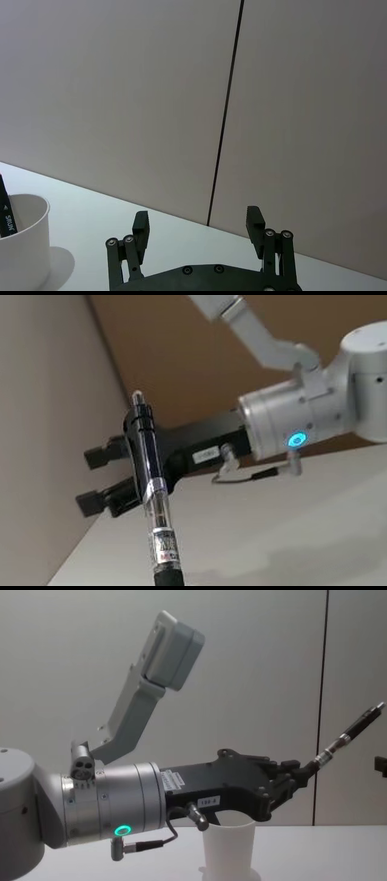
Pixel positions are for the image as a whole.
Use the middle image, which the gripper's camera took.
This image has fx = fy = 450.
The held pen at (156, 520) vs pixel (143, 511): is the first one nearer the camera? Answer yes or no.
yes
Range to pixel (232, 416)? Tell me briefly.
Roughly 15.5in.
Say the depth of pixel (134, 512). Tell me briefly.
About 30.5in from the camera.
